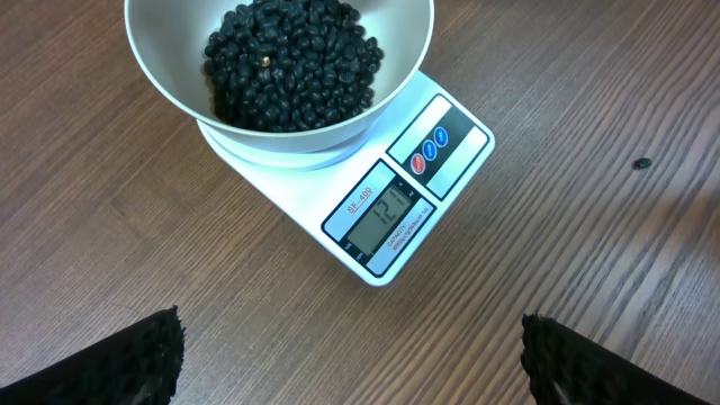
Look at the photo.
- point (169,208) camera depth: 10.6in
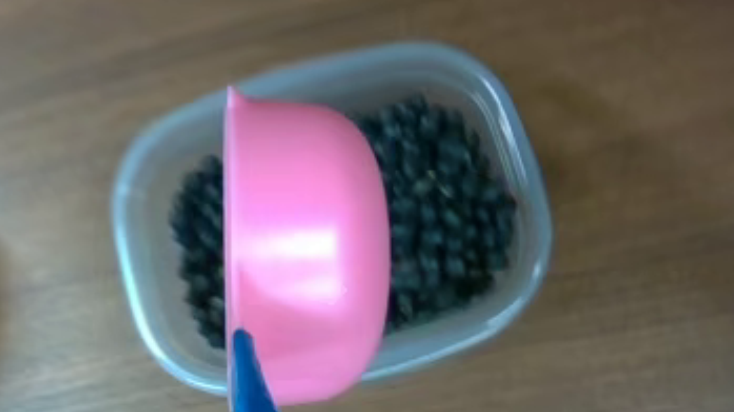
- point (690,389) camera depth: 12.3in
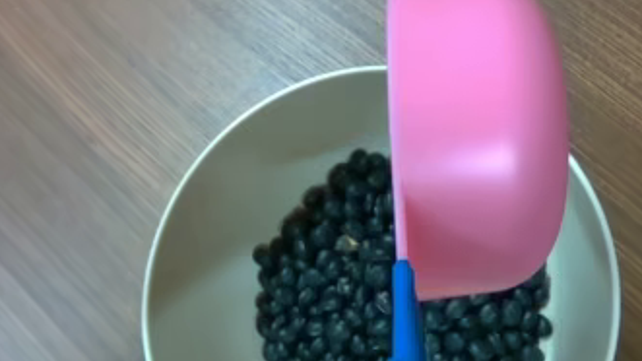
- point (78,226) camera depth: 15.0in
